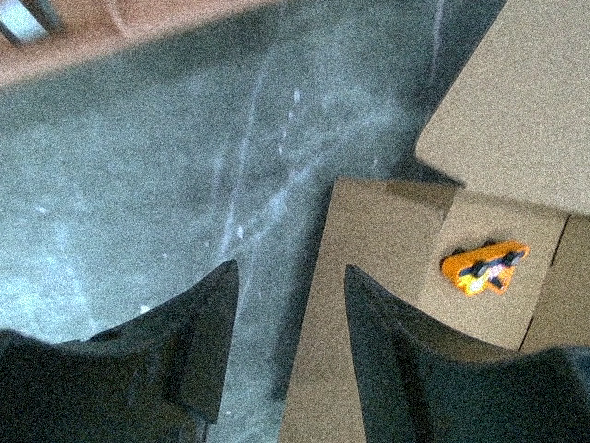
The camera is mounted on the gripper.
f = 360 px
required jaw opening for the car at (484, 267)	3.7 cm
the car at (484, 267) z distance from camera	27.6 cm
